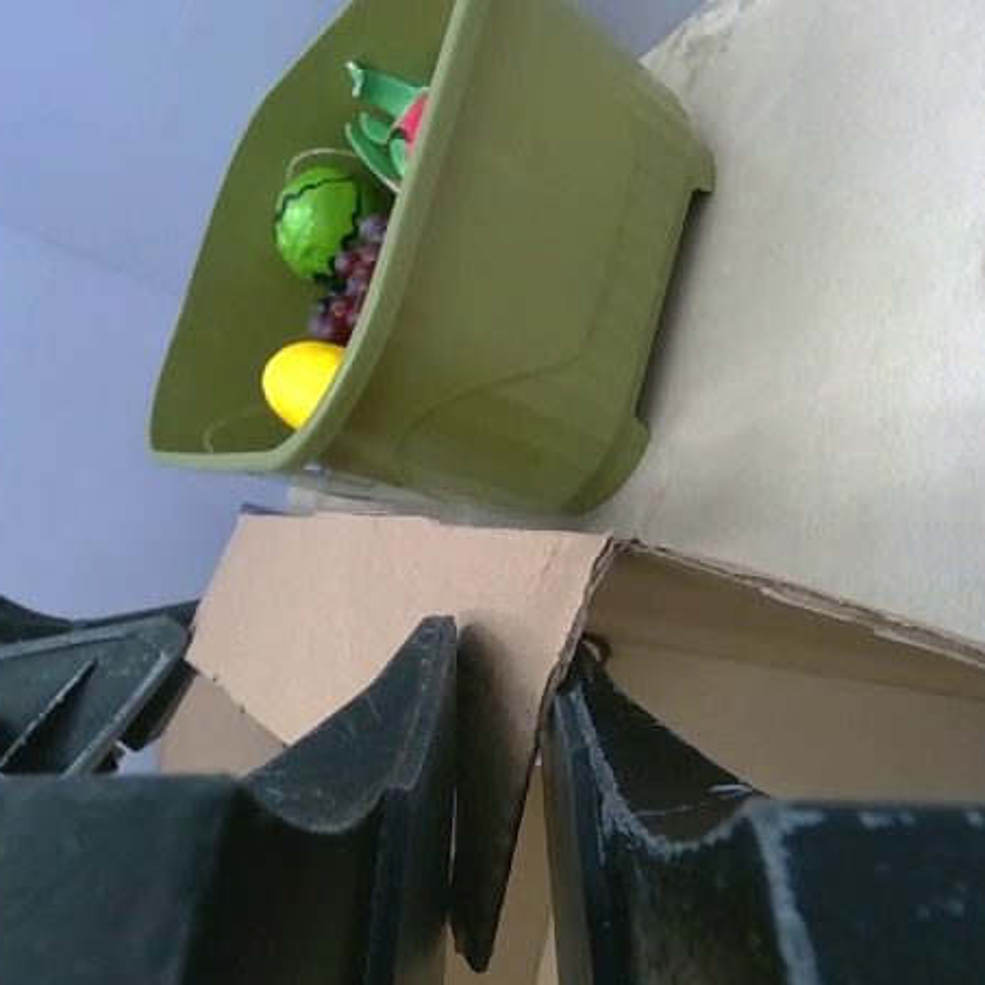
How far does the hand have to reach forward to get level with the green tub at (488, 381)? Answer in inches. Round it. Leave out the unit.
8
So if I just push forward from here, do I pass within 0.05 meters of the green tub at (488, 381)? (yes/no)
No.
